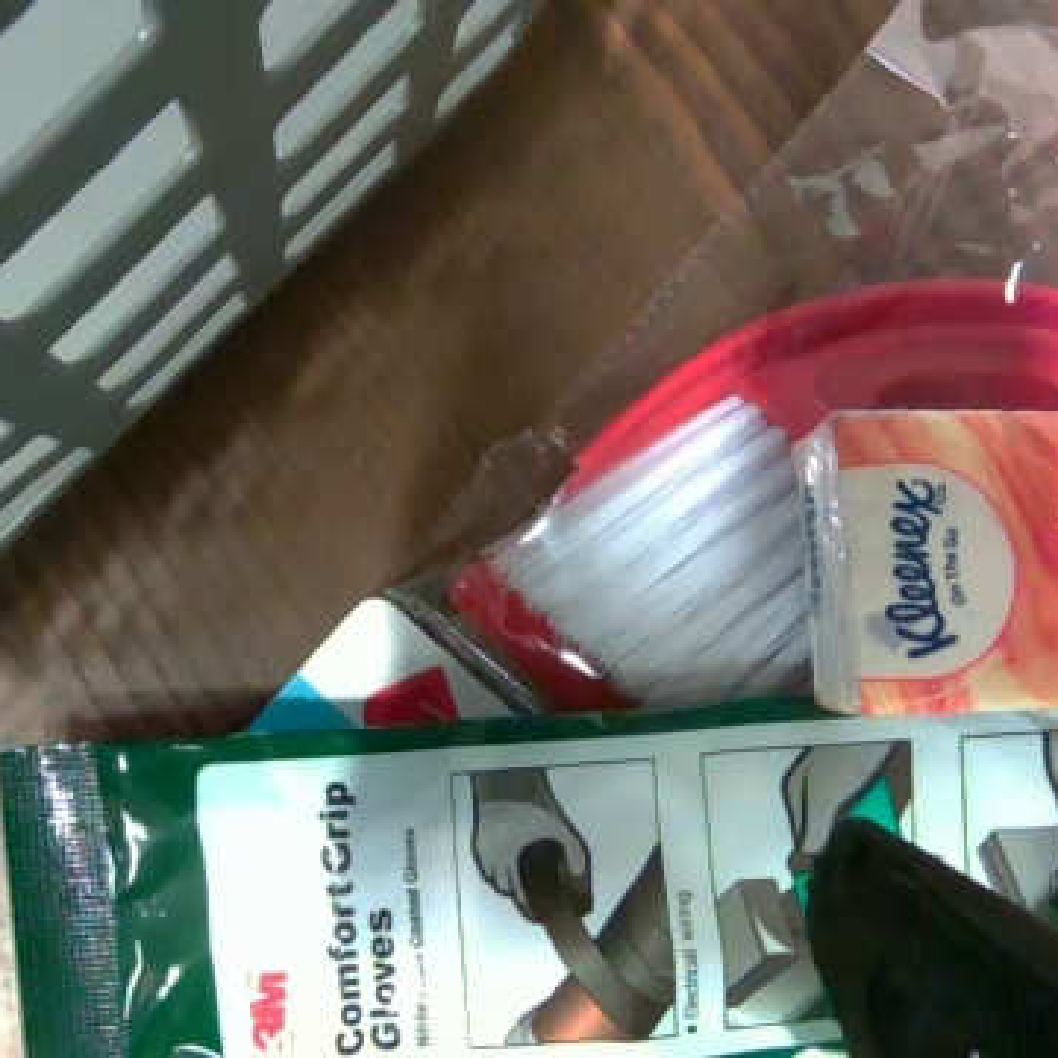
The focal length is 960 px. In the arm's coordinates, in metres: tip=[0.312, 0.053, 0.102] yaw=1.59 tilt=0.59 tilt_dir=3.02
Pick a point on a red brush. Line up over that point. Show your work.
Red brush: pixel (636, 601)
Going straight down, the gripper lands at: (350, 761)
Gap right in the picture ≈ 0.061 m
Gap up in the picture ≈ 0.033 m
Picture right, in the arm's axes = (cos(yaw), sin(yaw)) = (cos(1.59), sin(1.59)) = (-0.019, 1.000)
Picture up, in the arm's axes = (-sin(yaw), cos(yaw)) = (-1.000, -0.019)
Move = gap right * picture right + gap up * picture up = 0.061 * (-0.019, 1.000) + 0.033 * (-1.000, -0.019) = (-0.034, 0.060) m
Goal = tip + move = (0.312, 0.053) + (-0.034, 0.060) = (0.278, 0.113) m
Length of the move = sqrt((-0.034)^2 + 0.060^2) = 0.069 m
Lined up already (within 0.02 m)? 0.069 >= 0.02, so no
